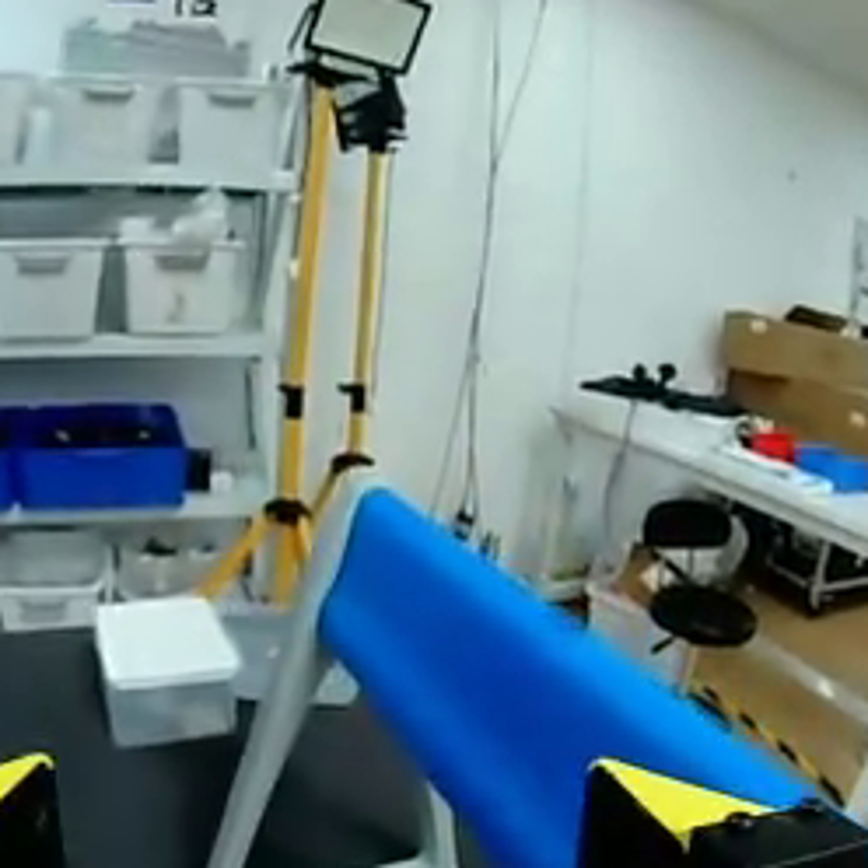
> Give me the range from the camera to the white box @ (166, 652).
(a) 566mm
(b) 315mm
(a)
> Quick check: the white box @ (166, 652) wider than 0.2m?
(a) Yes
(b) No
(b)
